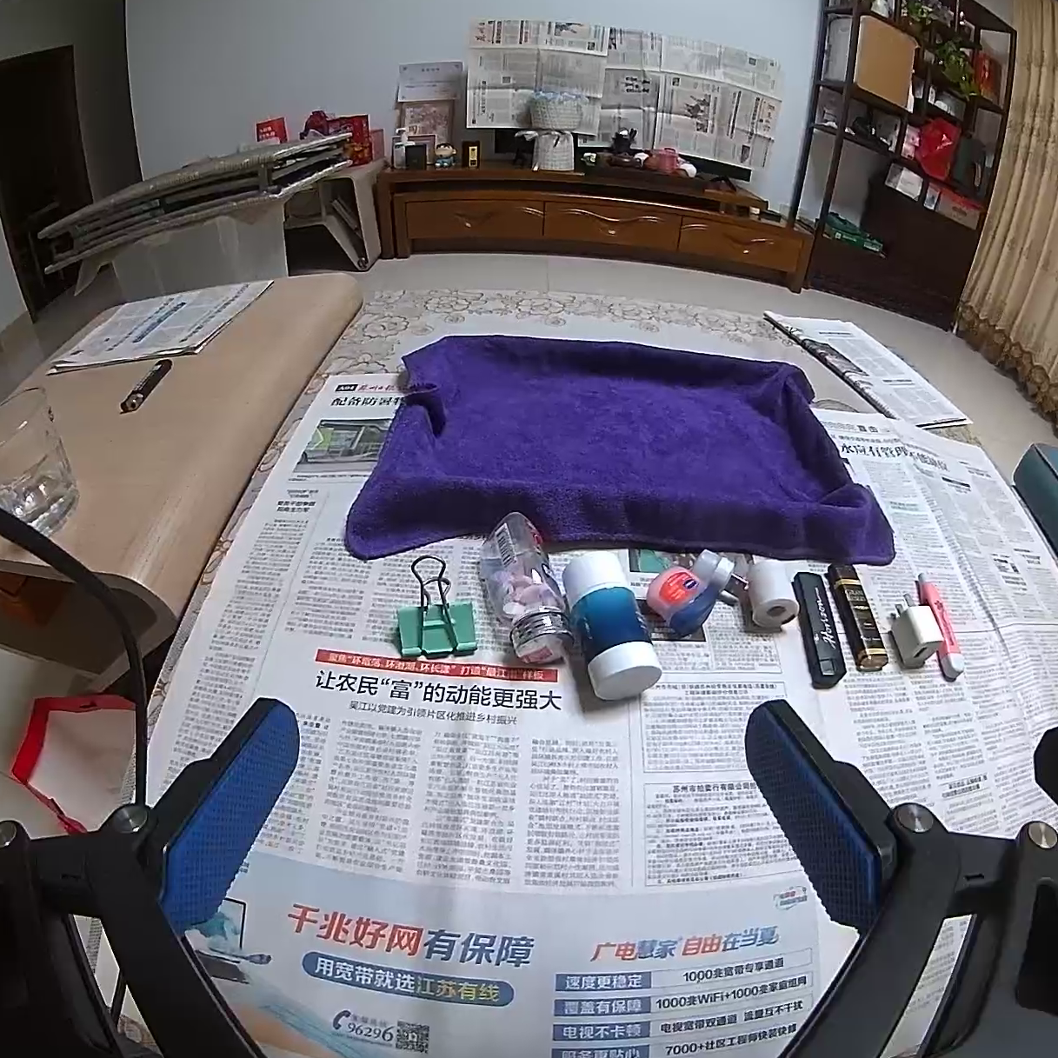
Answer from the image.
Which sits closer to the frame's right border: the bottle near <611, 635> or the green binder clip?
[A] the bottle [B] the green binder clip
A

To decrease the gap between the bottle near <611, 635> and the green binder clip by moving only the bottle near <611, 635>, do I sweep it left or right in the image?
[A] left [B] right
A

